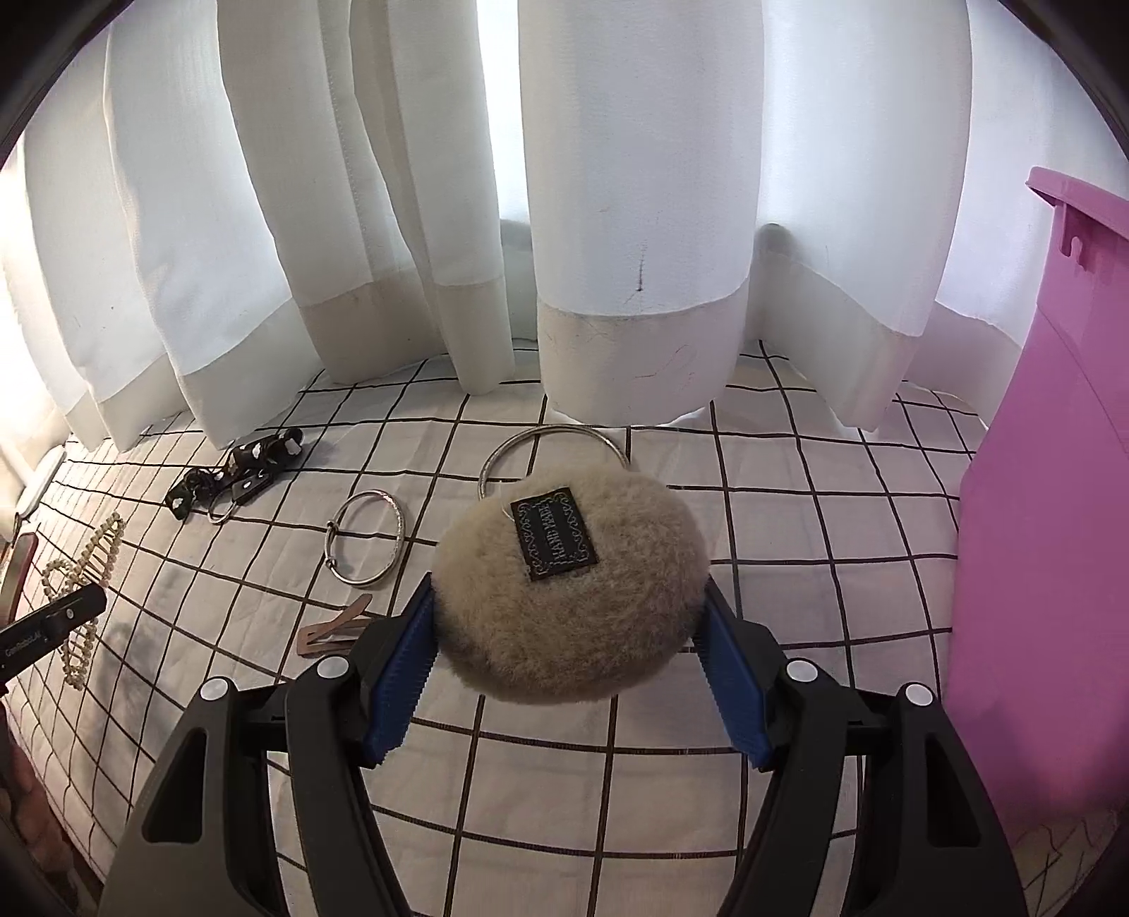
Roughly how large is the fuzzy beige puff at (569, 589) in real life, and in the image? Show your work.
Physical size ≈ 5.8 cm
Endpoints: (516, 484), (621, 691)
Apparent size = √((621 − 516)² + (691 − 484)²) = 232 px
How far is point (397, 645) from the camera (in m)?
0.083
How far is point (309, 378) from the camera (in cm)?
28.5
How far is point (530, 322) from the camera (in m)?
0.278
